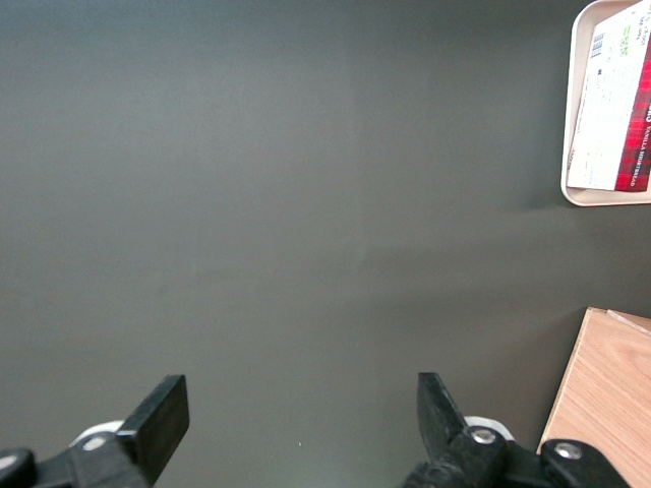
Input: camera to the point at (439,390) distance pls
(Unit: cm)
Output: Its depth is about 12.2 cm.
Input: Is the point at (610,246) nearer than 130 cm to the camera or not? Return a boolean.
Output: true
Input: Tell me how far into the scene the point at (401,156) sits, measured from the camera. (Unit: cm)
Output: Approximately 53.8 cm.
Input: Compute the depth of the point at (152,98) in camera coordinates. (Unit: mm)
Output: Roughly 524 mm from the viewpoint.
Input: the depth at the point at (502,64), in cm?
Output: Looks like 51.1 cm.
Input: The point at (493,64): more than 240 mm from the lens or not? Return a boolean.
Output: true
